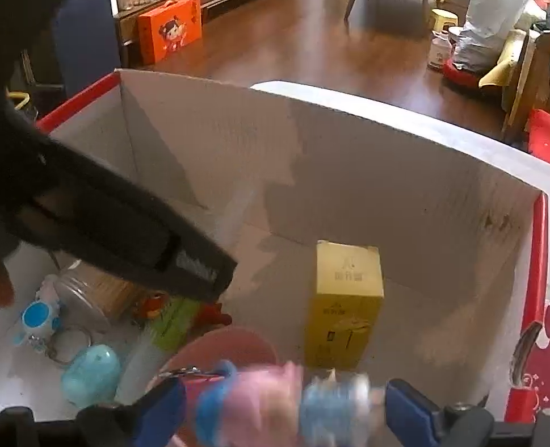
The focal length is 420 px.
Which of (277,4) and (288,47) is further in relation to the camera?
(277,4)

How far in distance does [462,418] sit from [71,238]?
0.325 feet

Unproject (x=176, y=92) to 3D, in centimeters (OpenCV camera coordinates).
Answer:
(-6.3, -8.6, 26.1)

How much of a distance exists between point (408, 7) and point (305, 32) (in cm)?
132.3

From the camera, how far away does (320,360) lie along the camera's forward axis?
22.1 centimetres

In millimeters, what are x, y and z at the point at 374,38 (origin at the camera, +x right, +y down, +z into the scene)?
(651, -1273, 2632)

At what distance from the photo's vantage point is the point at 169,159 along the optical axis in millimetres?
299

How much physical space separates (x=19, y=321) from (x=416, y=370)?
0.257 metres

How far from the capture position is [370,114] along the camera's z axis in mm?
436

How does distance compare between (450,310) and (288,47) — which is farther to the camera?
(288,47)

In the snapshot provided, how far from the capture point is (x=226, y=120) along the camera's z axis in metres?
0.257

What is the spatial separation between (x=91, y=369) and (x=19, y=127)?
16.1cm

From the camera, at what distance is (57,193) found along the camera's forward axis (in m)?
0.085

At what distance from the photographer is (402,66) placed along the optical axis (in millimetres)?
2321

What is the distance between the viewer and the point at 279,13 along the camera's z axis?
2960mm

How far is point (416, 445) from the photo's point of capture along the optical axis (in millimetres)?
100

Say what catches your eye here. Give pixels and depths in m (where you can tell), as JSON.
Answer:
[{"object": "yellow carton", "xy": [344, 303], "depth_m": 0.182}, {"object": "teal egg", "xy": [92, 377], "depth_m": 0.199}, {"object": "pink bowl", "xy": [228, 349], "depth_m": 0.209}, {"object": "pink pig figurine", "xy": [273, 411]}, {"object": "blue-white keychain toy", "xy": [41, 320], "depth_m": 0.226}]

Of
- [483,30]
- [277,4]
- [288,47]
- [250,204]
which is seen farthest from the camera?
[277,4]
